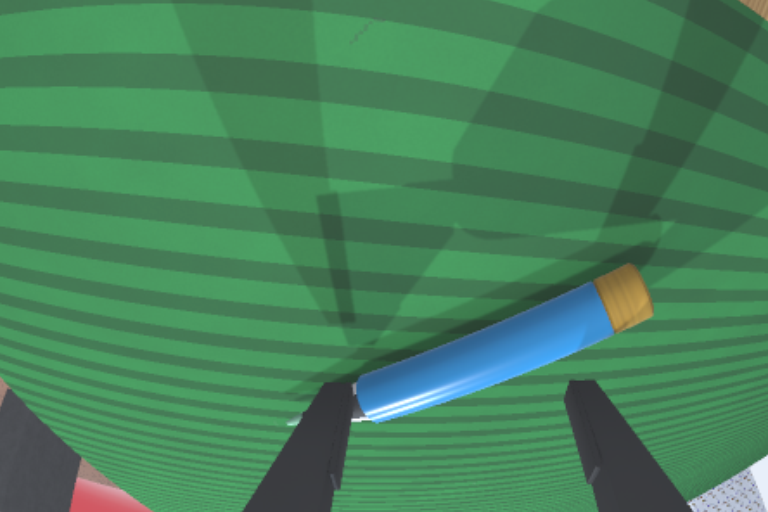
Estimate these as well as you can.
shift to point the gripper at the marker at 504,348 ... 1.2 cm to the right and 1.4 cm up
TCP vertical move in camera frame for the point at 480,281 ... Up
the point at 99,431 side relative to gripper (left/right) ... Left
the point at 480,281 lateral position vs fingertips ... 0.5 cm to the right
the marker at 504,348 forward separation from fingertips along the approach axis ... 0.5 cm
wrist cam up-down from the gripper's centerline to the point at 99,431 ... 9.2 cm down
